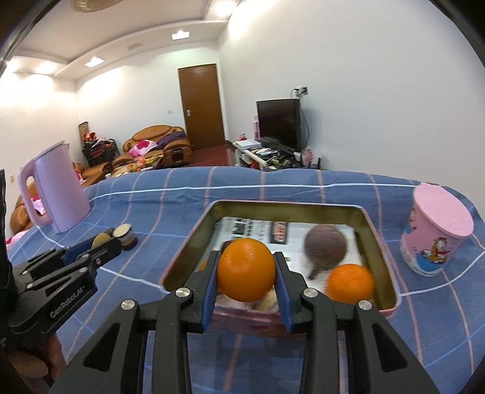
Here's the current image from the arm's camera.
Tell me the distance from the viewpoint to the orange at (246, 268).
Roughly 9.6 centimetres
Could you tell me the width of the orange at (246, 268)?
Roughly 3.3 centimetres
